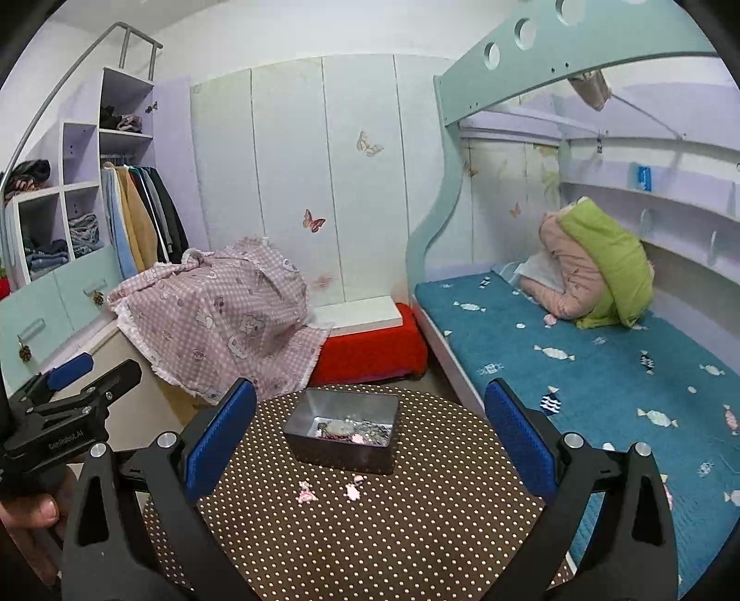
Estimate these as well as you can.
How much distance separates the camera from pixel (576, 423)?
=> 0.597 m
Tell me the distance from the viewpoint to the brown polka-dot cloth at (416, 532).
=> 0.243 m
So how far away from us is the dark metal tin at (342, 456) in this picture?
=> 0.324 m
